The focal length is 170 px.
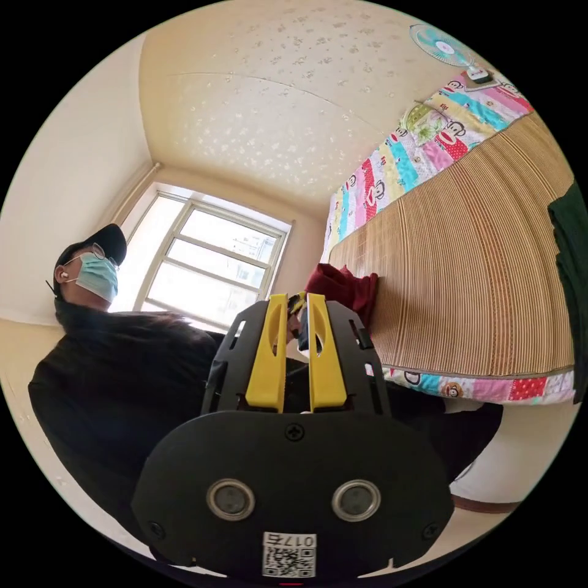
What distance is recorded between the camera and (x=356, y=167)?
4.610 ft

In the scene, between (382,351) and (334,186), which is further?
(334,186)

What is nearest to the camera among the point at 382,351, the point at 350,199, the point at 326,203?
the point at 382,351

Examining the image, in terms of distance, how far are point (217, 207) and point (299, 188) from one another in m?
1.210

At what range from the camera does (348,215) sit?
4.524ft

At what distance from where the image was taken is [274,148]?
142.7 cm

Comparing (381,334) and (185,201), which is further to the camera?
(185,201)

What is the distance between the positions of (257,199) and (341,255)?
1.619m

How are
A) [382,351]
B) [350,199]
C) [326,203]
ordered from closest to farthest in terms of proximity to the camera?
[382,351]
[350,199]
[326,203]

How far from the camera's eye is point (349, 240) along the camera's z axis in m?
1.227

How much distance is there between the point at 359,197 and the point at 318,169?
71.9 cm

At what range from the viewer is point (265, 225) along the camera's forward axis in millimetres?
2345

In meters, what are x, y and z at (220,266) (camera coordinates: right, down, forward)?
(-0.868, -0.398, 1.928)

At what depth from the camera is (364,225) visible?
3.555 feet

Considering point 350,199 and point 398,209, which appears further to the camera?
point 350,199

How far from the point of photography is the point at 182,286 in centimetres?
174.4

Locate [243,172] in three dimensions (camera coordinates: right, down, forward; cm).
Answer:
(-64.3, -168.6, 183.5)

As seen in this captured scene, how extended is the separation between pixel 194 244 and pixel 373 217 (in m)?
1.992

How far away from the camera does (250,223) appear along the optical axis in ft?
7.486

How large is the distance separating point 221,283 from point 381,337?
1766mm

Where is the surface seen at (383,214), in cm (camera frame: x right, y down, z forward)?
(57.9, -53.2, 90.2)

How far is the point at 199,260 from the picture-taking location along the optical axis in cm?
185.5

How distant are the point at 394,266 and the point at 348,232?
2.302 feet
